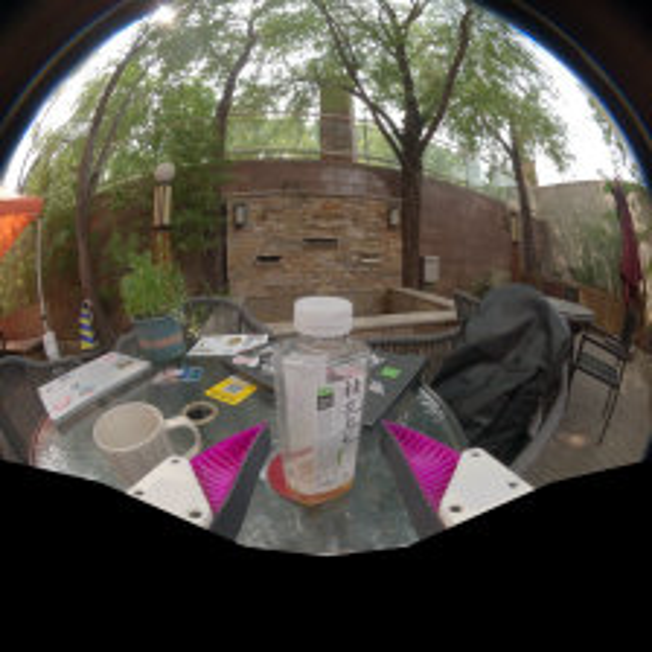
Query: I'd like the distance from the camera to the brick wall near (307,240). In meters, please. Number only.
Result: 3.30
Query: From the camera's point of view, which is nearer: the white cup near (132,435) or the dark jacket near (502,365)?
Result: white cup
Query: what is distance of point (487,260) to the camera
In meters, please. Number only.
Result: 4.27
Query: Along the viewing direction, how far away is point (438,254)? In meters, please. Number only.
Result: 3.92
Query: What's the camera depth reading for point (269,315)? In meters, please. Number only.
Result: 3.42
